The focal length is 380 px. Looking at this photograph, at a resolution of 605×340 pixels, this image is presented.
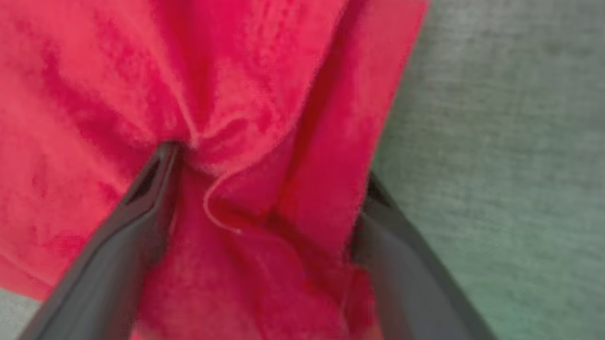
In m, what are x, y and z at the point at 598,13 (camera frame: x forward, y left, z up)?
(0.073, -0.054, 0.029)

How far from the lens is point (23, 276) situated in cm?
13.3

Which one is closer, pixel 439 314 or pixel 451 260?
pixel 439 314

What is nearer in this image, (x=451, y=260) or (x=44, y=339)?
(x=44, y=339)

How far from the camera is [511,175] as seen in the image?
0.273 ft

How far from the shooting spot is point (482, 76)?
8.0cm

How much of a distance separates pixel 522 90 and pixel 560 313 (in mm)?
48

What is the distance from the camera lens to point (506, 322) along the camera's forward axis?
92 mm

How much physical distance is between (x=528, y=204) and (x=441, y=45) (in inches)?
1.47

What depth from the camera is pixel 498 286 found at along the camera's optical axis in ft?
0.296

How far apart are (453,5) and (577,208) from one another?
0.047 meters

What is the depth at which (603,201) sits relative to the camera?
0.081m

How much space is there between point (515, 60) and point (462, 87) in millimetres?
10

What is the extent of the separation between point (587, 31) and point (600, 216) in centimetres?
3.6

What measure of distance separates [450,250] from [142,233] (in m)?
0.067

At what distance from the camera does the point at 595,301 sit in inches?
3.39

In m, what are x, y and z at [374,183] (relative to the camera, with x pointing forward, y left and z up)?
(0.089, -0.016, -0.003)

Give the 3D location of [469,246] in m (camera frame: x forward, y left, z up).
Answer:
(0.089, -0.036, -0.016)

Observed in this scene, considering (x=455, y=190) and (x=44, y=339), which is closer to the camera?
(x=44, y=339)

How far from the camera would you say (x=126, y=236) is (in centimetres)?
7.4

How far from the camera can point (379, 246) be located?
0.081 meters
